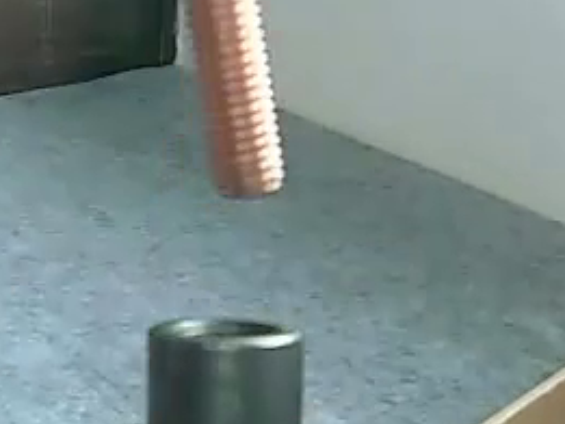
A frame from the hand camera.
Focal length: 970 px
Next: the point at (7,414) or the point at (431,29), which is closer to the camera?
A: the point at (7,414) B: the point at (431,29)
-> A: the point at (7,414)
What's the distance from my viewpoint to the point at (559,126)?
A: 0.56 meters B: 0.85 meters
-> A: 0.56 meters
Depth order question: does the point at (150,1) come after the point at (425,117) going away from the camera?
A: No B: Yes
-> B: Yes
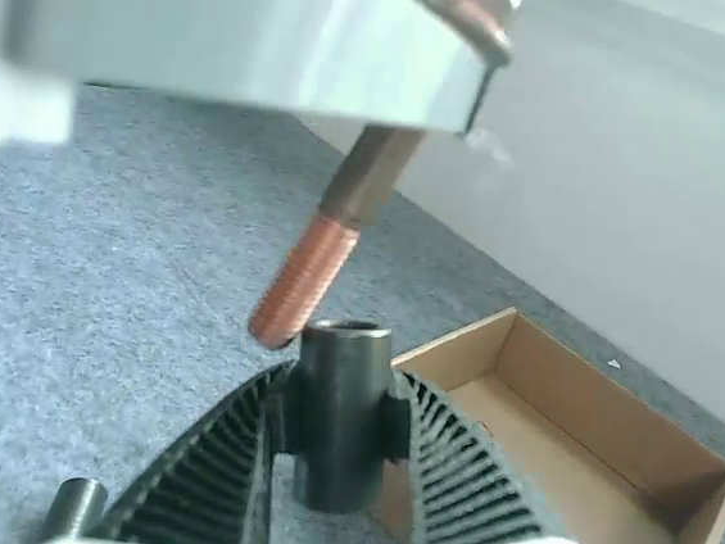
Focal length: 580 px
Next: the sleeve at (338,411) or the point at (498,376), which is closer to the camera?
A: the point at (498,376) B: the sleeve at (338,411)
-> B: the sleeve at (338,411)
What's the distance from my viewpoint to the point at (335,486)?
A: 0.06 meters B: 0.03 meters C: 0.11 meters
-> C: 0.11 meters
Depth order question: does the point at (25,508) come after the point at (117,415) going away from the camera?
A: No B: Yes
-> A: No
